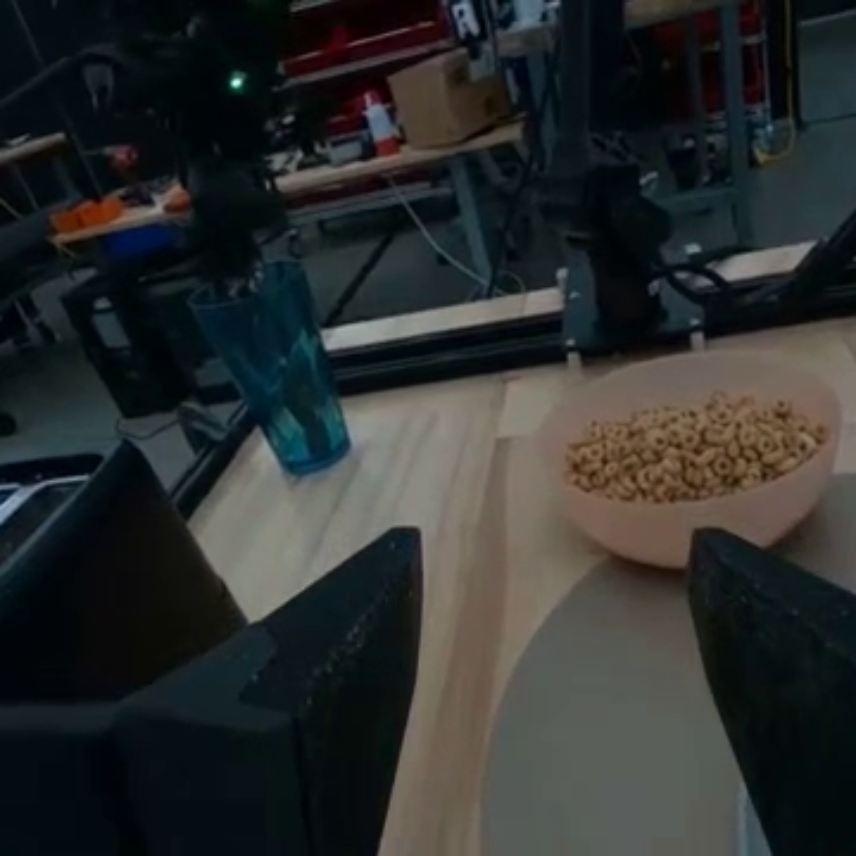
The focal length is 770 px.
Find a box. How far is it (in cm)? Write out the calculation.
Location: (450, 105)
Opposite edges: (397, 117), (502, 78)
Apparent span = sqrt((502 - 397)^2 + (117 - 78)^2) = 112 px
Physical span ≈ 39.9 cm
Depth = focal length * physical span / apparent span = 770 * 39.9 / 112 = 274.3 cm
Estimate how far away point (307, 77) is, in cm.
344.2
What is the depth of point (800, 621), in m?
0.076
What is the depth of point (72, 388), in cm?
339.6
